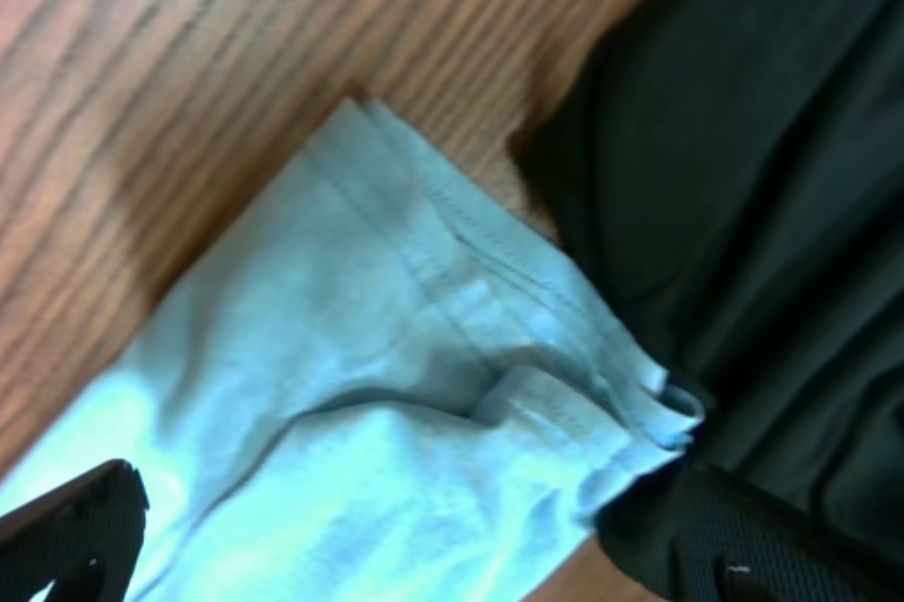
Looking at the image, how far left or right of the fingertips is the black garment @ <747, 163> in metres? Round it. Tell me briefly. Approximately 0.09 meters right.
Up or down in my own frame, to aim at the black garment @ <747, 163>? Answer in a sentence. Nudge it up.
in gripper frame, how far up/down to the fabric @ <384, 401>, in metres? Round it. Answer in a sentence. Move the gripper 0.03 meters down.
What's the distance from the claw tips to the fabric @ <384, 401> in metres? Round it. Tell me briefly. Close to 0.08 meters.
